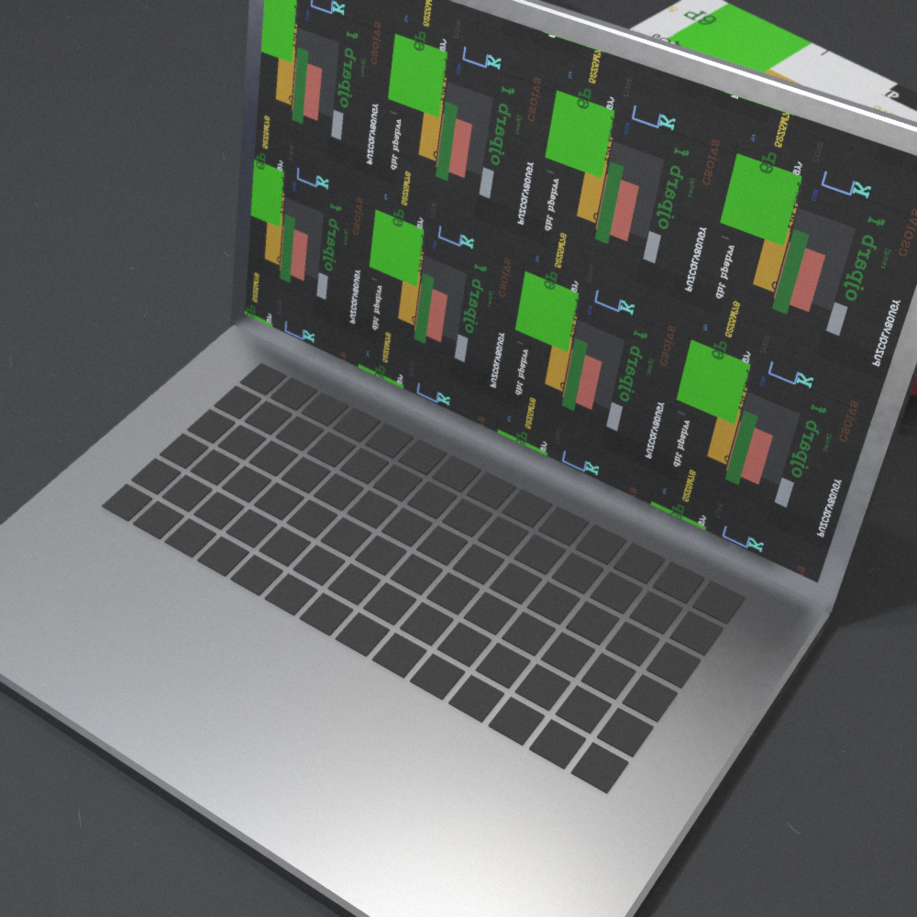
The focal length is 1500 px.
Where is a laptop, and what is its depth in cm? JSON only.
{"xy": [486, 458], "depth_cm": 68.6}
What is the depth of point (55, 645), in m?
0.622
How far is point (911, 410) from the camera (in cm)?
71.4
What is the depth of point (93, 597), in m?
0.638
